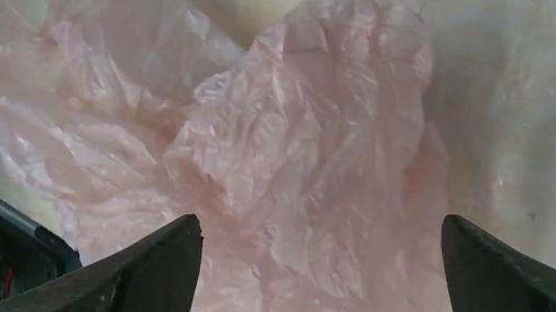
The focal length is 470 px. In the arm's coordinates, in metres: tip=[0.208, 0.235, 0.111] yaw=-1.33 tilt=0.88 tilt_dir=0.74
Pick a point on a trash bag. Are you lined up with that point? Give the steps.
Trash bag: at (120, 151)
Where the gripper would land if it went straight down: (360, 207)
Offset right in the picture ≈ -0.112 m
Offset up in the picture ≈ 0.015 m
Picture right, in the arm's axes = (cos(yaw), sin(yaw)) = (cos(-1.33), sin(-1.33)) = (0.238, -0.971)
Picture up, in the arm's axes = (-sin(yaw), cos(yaw)) = (0.971, 0.238)
Move = offset right * picture right + offset up * picture up = -0.112 * (0.238, -0.971) + 0.015 * (0.971, 0.238) = (-0.012, 0.112) m
Goal = tip + move = (0.208, 0.235) + (-0.012, 0.112) = (0.196, 0.347) m
Distance to move = sqrt((-0.012)^2 + 0.112^2) = 0.113 m
Lined up (within 0.02 m)? 0.113 >= 0.02, so no
